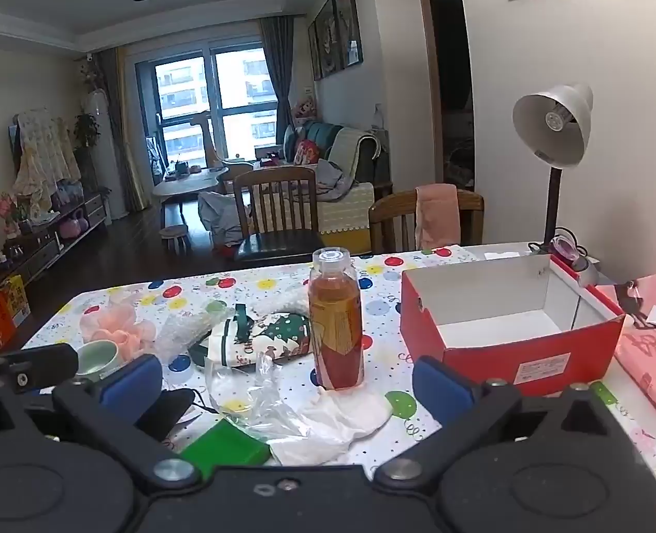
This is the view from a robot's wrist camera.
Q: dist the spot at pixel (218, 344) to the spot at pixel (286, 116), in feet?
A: 14.7
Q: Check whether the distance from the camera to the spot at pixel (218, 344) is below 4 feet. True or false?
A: true
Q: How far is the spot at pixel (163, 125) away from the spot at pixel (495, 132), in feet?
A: 14.5
